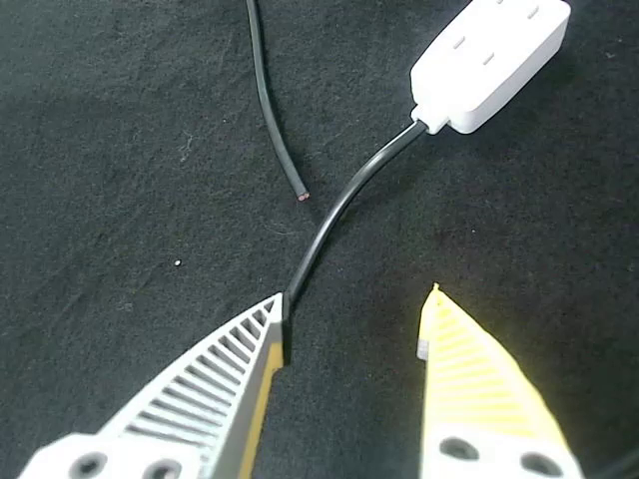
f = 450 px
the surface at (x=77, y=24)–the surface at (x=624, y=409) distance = 11.2 inches.
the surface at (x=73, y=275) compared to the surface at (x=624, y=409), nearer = The surface at (x=624, y=409).
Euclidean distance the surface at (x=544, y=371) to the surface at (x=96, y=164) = 7.7 inches.
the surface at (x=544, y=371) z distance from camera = 5.3 inches.
